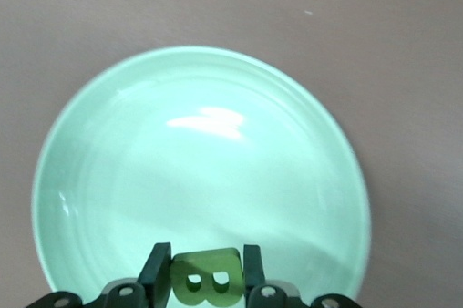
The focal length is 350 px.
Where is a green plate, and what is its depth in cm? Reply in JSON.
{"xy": [193, 148], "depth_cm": 22.3}
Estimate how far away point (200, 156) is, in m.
0.223
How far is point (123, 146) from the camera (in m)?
0.229
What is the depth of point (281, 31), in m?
0.216
